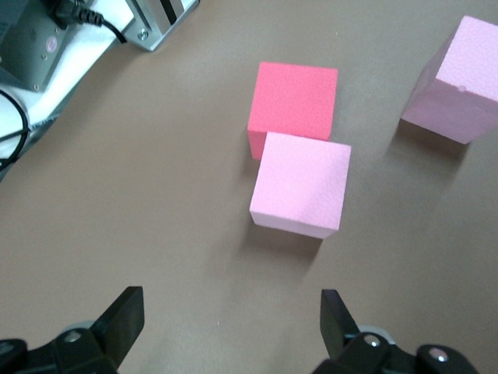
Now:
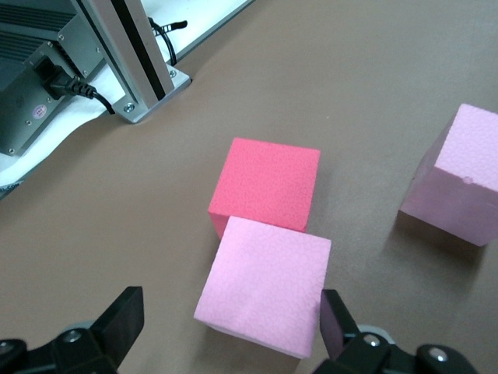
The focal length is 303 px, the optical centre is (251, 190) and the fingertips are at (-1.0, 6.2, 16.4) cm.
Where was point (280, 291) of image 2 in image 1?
[313, 187]
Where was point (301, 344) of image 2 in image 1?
[332, 221]
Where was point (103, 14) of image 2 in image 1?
out of view
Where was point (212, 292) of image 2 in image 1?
[261, 192]
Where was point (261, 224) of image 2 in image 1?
[294, 137]
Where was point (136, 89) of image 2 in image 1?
[151, 14]
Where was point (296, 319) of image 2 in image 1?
[327, 206]
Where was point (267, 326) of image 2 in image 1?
[305, 212]
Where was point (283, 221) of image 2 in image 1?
[311, 133]
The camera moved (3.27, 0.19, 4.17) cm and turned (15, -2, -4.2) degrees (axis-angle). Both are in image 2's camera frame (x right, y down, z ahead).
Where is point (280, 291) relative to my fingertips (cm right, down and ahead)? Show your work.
Same point in image 1: (313, 187)
Lens distortion: small
Corrected for the turn = (313, 187) rotated by (-15, 2, 4.2) degrees = (324, 273)
Parallax in x = 324 - 280 = 44 px
Pixels from centre = 324 - 251 = 73 px
Depth = (focal length * move right - pixels from centre * move ahead) / parallax = (303 * 3.27 - 73 * 4.17) / 44 = (990.81 - 304.41) / 44 = 686.4 / 44 = 15.6 cm
Right of the camera = (x - centre x) * depth / focal length = (280 - 251) * 15.6 / 303 = 1.5 cm
Down from the camera = (y - centre y) * depth / focal length = (291 - 190) * 15.6 / 303 = 5.2 cm
Offset = (right, down, depth) - fingertips = (1.5, 5.2, 15.6) - (-1.0, 6.2, 16.4) = (2.5, -1.0, -0.8) cm
Would the fingertips close on that exact spot? maybe
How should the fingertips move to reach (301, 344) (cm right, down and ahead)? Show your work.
Same point in image 1: (332, 221)
Lens distortion: small
Corrected for the turn = (332, 221) rotated by (-15, 2, 4.2) degrees = (344, 313)
Parallax in x = 344 - 301 = 43 px
Pixels from centre = 344 - 251 = 93 px
Depth = (focal length * move right - pixels from centre * move ahead) / parallax = (303 * 3.27 - 93 * 4.17) / 43 = (990.81 - 387.81) / 43 = 603 / 43 = 14.0 cm
Right of the camera = (x - centre x) * depth / focal length = (301 - 251) * 14.0 / 303 = 2.3 cm
Down from the camera = (y - centre y) * depth / focal length = (344 - 190) * 14.0 / 303 = 7.1 cm
Offset = (right, down, depth) - fingertips = (2.3, 7.1, 14.0) - (-1.0, 6.2, 16.4) = (3.3, 0.9, -2.4) cm
Would the fingertips close on that exact spot? maybe
